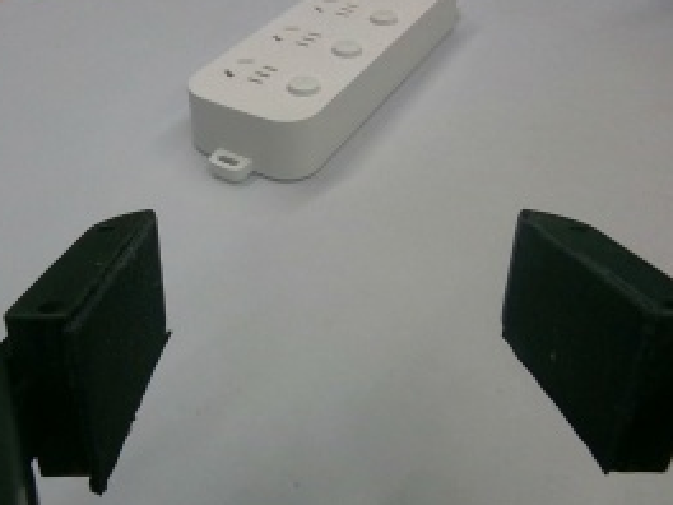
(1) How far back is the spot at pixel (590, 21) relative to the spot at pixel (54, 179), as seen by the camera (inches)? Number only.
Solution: 4.9
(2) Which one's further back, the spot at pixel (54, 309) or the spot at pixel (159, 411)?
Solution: spot at pixel (159, 411)
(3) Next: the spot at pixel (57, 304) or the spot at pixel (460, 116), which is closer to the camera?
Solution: spot at pixel (57, 304)
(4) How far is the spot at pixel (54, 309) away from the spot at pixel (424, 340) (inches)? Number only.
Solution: 5.7
